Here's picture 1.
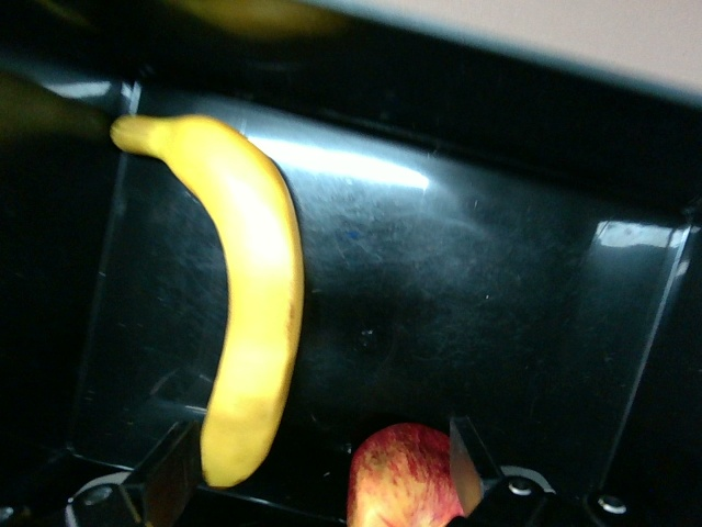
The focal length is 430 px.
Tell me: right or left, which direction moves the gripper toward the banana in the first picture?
Left
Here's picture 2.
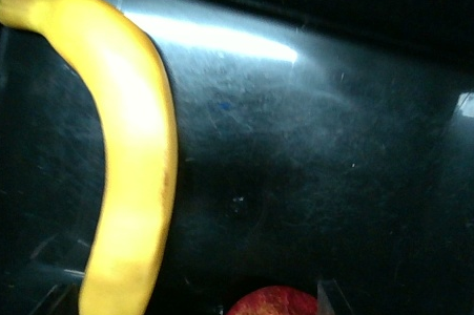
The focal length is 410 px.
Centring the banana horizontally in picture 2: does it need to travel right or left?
Right
